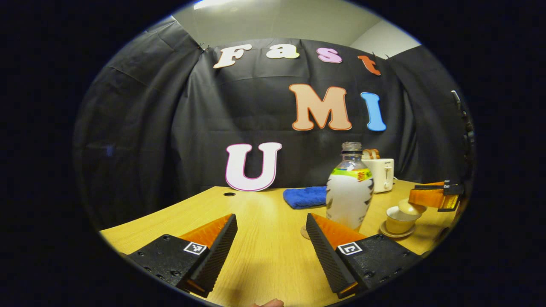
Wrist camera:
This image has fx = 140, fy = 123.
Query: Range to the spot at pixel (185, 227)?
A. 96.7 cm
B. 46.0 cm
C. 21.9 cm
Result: C
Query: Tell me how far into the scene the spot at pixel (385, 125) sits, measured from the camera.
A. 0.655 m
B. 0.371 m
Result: A
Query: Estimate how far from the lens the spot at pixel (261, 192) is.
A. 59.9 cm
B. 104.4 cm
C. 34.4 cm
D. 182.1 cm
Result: A
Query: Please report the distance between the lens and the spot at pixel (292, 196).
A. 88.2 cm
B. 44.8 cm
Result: B
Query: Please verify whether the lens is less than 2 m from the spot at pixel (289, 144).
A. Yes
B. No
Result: A
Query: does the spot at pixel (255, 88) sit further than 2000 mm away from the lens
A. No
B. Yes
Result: A
